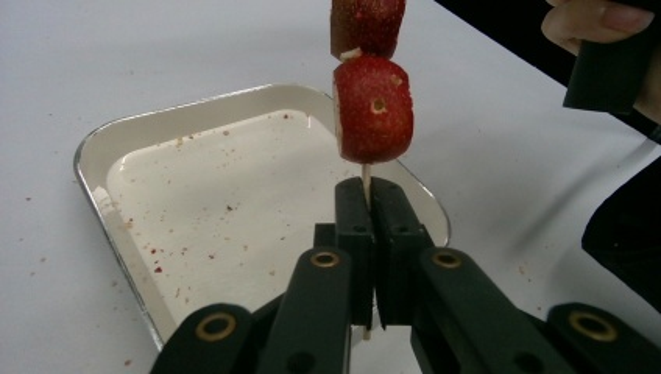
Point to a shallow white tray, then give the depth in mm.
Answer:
(100,141), 166 mm

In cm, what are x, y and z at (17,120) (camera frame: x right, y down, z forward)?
(-16.8, -3.6, 18.1)

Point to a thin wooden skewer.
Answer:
[367,181]

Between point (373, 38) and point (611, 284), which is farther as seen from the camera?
point (611, 284)

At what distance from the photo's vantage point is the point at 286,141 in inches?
8.55

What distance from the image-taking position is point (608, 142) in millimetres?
331

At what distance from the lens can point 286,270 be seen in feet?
0.524

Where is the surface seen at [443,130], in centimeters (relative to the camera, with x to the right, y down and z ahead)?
(9.2, -4.7, 27.7)

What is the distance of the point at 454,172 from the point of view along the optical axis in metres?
0.244

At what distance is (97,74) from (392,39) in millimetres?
217

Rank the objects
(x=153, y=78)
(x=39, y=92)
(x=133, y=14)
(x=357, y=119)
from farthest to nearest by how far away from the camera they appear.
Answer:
1. (x=133, y=14)
2. (x=153, y=78)
3. (x=39, y=92)
4. (x=357, y=119)

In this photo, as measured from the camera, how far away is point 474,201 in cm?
22.9

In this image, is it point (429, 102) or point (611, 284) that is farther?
point (429, 102)

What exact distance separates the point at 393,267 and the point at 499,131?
0.889 ft

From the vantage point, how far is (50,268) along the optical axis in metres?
0.138

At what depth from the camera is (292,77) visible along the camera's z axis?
271mm

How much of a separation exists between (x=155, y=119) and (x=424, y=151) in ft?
0.588

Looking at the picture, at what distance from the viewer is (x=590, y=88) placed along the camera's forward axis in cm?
13.4

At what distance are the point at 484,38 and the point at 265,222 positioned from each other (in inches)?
16.22
